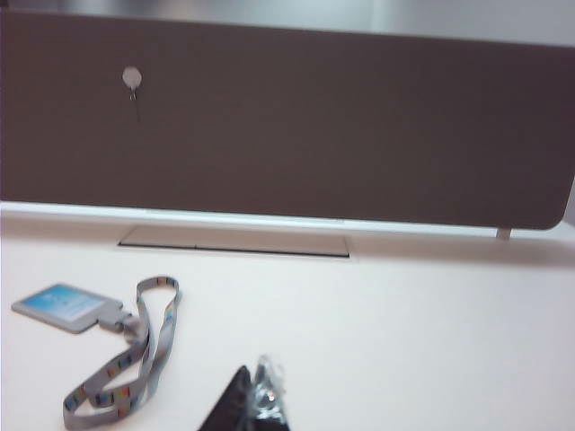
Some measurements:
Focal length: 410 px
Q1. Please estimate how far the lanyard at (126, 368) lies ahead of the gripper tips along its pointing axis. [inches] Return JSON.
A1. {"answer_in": 7.2}

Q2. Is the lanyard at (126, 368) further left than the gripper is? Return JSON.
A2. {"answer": true}

